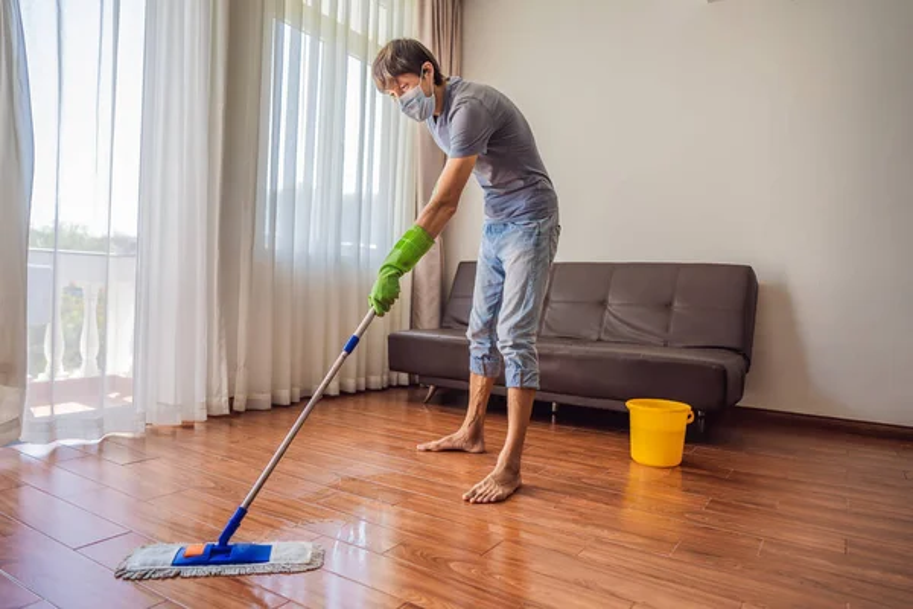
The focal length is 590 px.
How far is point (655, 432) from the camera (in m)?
1.979
